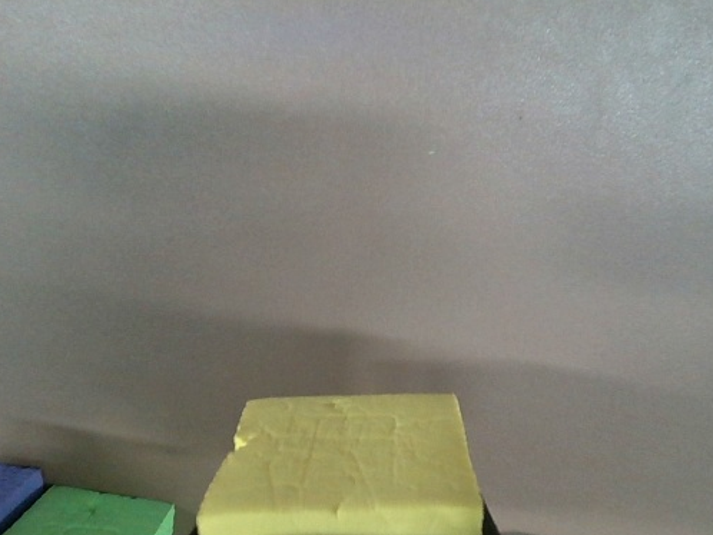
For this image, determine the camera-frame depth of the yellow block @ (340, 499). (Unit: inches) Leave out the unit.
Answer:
4.5
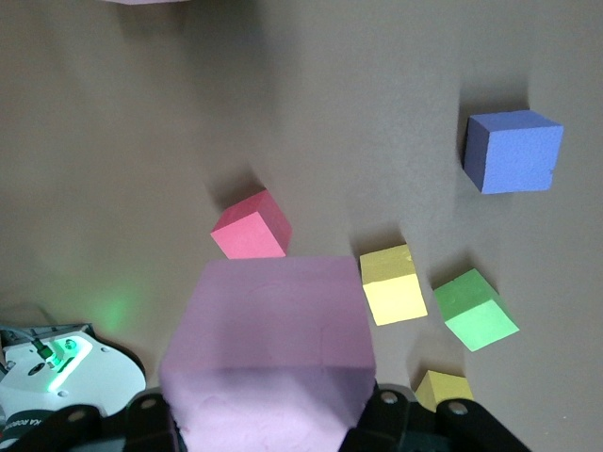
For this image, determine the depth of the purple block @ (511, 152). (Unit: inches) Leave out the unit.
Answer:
12.3
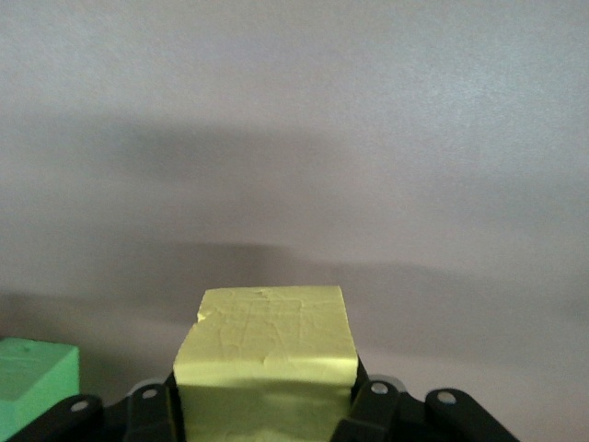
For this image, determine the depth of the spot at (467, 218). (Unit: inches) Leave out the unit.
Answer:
9.1
